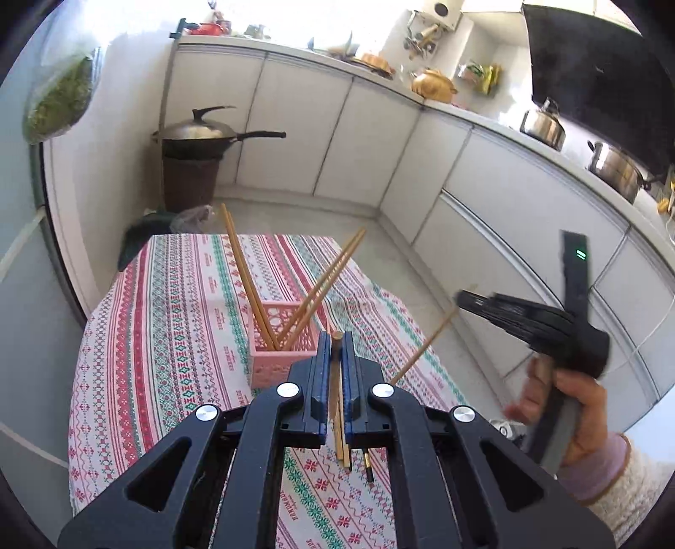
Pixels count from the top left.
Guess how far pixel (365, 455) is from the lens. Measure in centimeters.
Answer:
The camera is 27.8 cm from pixel (365, 455).
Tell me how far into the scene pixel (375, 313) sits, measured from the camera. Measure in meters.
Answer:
Close to 0.507 m.
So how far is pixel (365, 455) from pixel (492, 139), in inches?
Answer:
They're about 40.8 in apart.
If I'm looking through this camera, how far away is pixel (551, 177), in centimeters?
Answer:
The depth is 55.9 cm.
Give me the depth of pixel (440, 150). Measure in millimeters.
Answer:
The depth is 1012 mm.
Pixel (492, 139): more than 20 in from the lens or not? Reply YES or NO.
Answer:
YES
